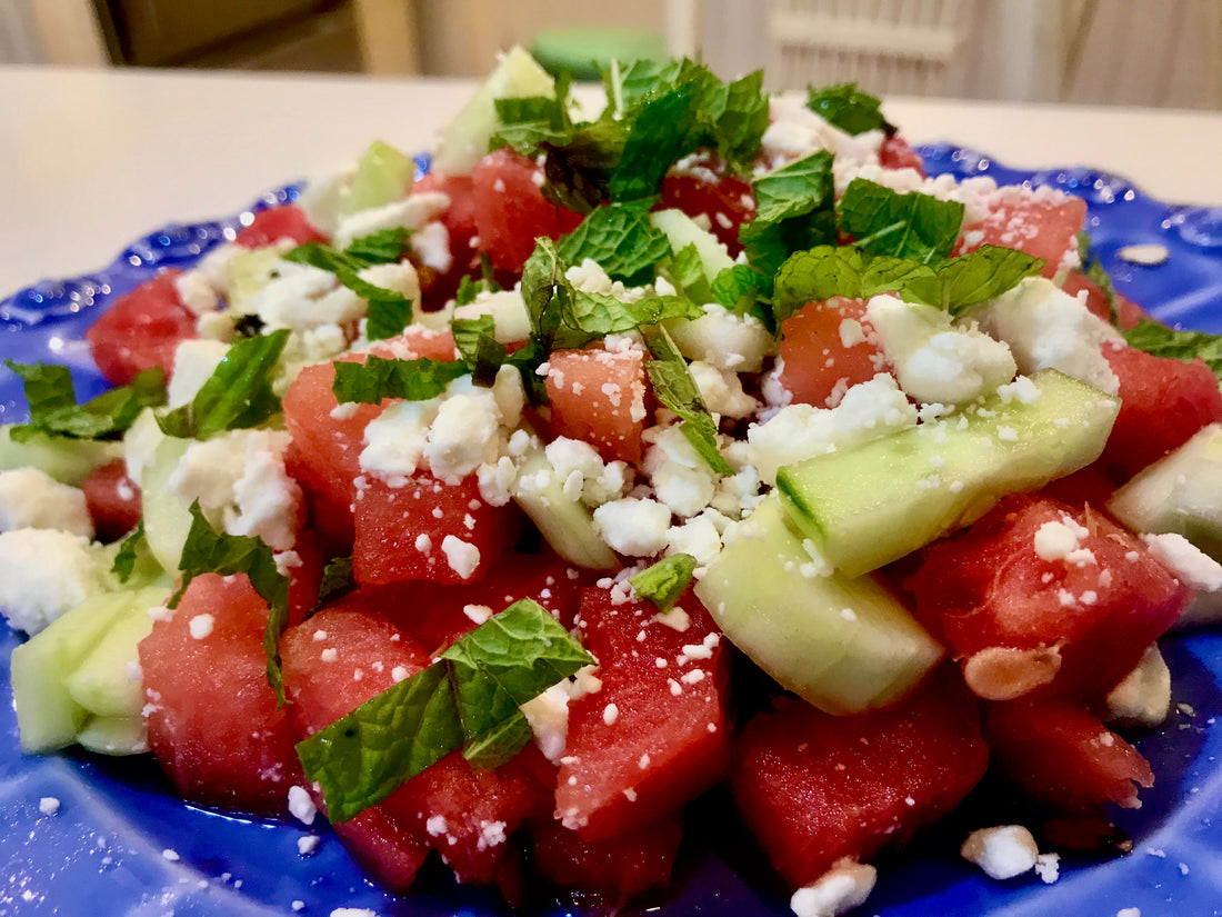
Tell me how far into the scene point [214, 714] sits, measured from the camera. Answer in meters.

0.173 m.

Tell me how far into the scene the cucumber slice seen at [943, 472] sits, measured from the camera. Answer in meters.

0.157 m.

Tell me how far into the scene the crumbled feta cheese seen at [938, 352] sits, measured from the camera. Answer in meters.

0.165 m.

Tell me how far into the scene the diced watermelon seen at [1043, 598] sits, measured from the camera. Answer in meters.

0.153 m.

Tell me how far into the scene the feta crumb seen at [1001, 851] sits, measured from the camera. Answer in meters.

0.158 m.

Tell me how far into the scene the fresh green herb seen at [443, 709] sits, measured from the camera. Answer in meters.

0.162 m.

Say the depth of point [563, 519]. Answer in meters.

0.172 m.

